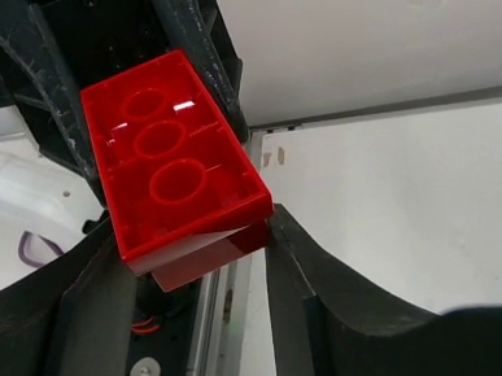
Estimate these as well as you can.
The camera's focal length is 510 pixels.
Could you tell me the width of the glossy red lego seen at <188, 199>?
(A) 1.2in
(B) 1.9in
A
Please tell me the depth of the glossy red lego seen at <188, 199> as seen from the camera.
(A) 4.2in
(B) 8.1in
A
